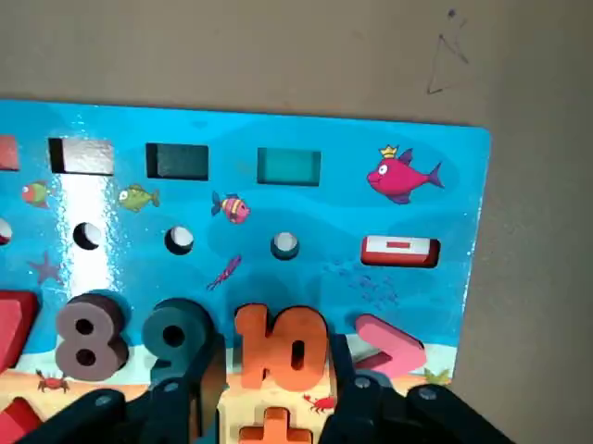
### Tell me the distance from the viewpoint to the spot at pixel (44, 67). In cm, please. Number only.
14.2

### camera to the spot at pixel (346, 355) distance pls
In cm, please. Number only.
12.5

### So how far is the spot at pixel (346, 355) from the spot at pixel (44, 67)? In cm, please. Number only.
16.1

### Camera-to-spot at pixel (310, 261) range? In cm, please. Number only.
15.6

